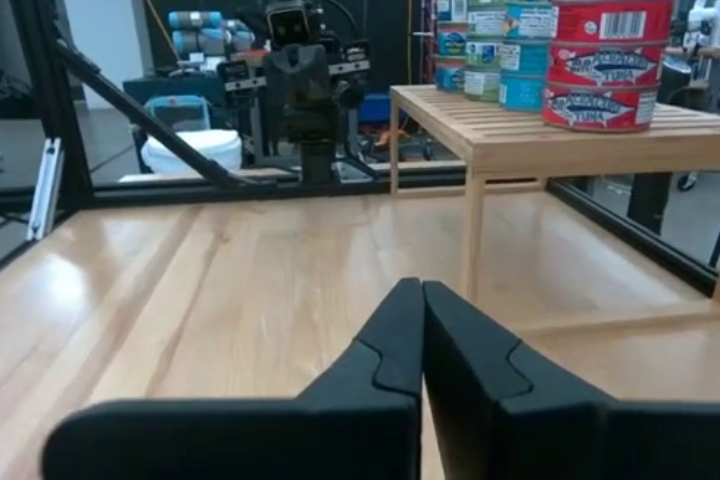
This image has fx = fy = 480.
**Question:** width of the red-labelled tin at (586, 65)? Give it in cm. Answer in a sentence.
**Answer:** Measured across, the red-labelled tin at (586, 65) comes to 2.9 cm.

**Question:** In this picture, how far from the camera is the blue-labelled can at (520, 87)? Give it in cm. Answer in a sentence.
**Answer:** The depth of the blue-labelled can at (520, 87) is 44.9 cm.

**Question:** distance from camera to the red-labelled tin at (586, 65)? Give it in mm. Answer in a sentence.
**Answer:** From where the picture was taken, the red-labelled tin at (586, 65) is about 347 mm away.

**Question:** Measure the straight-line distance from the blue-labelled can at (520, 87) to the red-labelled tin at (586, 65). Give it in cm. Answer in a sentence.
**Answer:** The Euclidean distance from the blue-labelled can at (520, 87) to the red-labelled tin at (586, 65) measures 10.4 cm.

